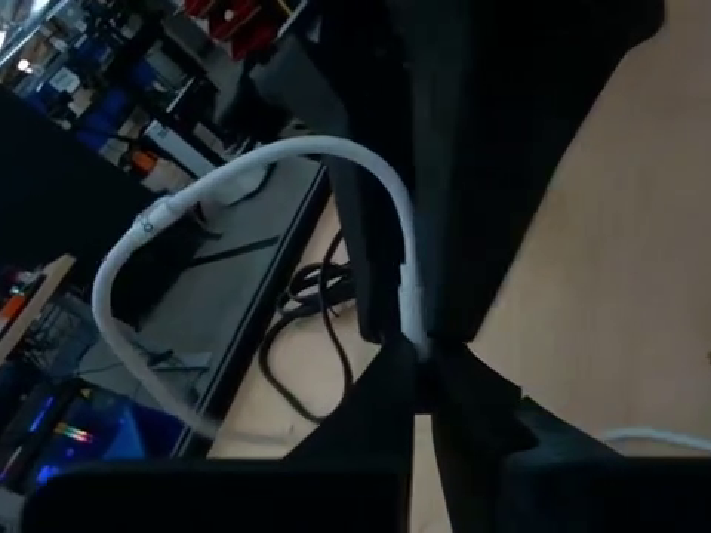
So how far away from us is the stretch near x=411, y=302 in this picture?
11 centimeters
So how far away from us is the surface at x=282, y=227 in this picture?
257 centimeters
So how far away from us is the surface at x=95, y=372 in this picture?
221 centimeters
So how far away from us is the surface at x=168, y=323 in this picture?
295 centimeters
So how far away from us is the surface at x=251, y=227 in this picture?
298 centimeters
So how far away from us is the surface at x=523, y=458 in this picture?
5 centimeters
